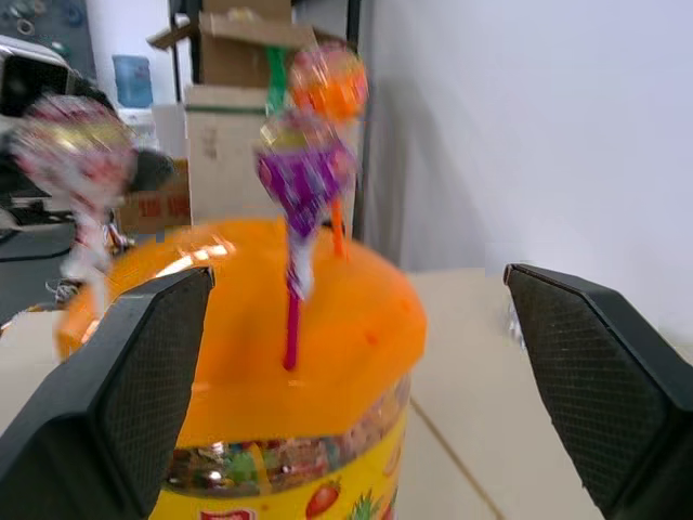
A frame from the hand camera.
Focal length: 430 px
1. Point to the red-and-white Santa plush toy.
not in the image
2. As seen in the photo, which lies farther from the camera: the point at (585, 446) or the purple-stick lollipop?
purple-stick lollipop
3. What is the depth value of the point at (203, 275)? Use inches.
3.9
